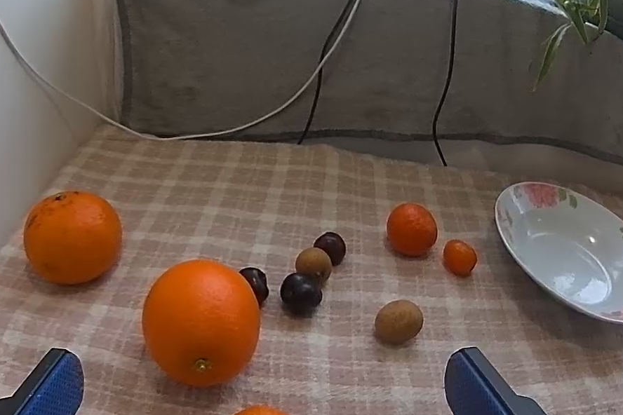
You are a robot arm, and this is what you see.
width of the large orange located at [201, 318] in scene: 60 millimeters
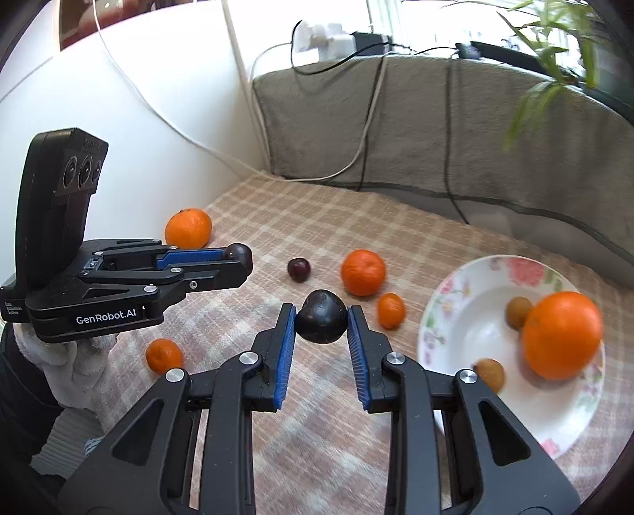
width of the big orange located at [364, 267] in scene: 39 millimeters
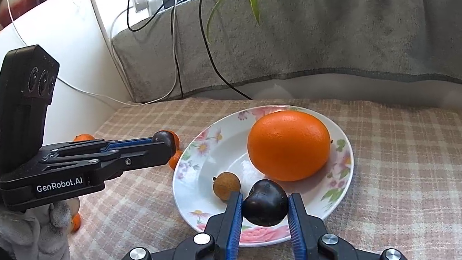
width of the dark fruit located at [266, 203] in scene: 24 millimeters
